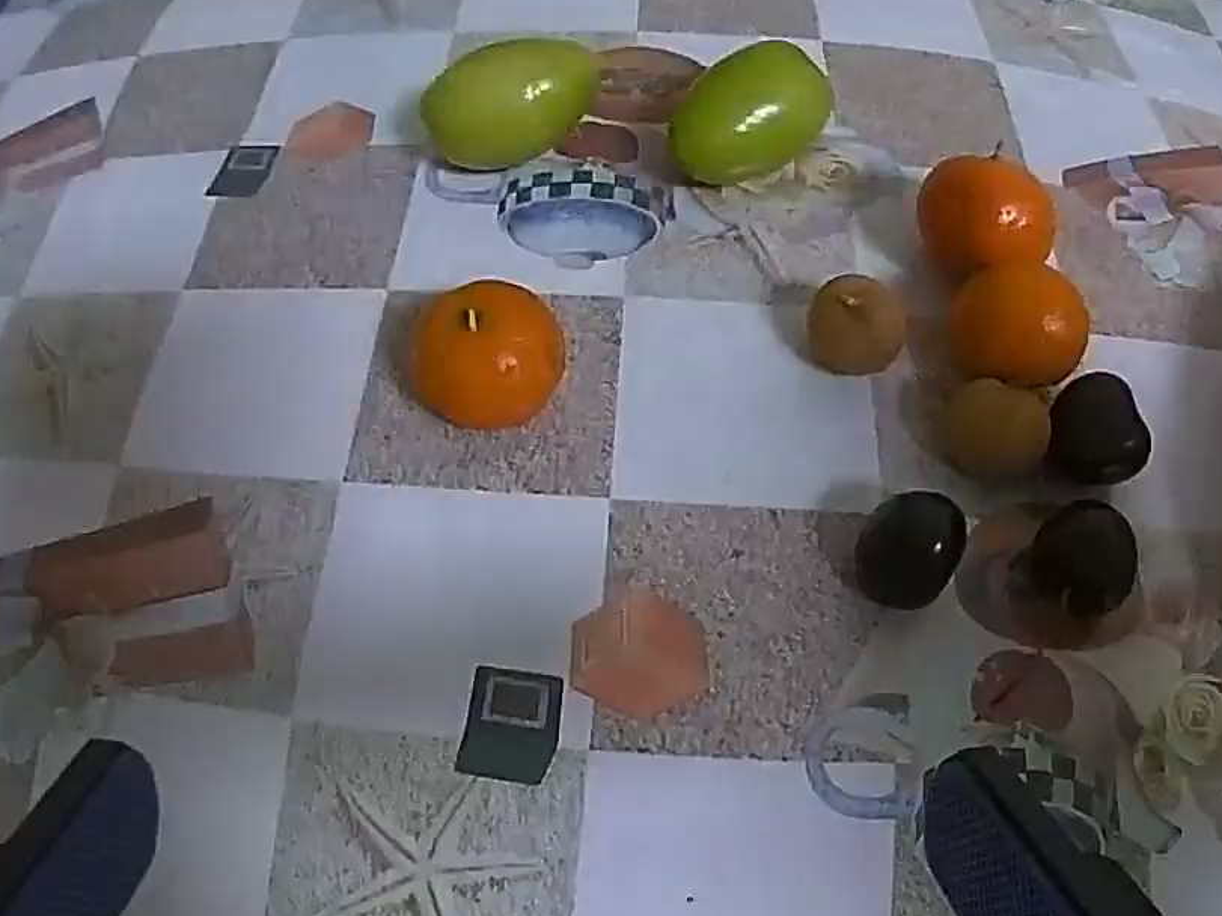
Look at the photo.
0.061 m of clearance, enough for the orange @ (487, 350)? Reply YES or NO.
YES.

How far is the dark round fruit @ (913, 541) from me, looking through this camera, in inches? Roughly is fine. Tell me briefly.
Seen from the camera, the dark round fruit @ (913, 541) lies at a depth of 7 in.

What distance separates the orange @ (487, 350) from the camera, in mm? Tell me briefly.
The range from the camera to the orange @ (487, 350) is 207 mm.

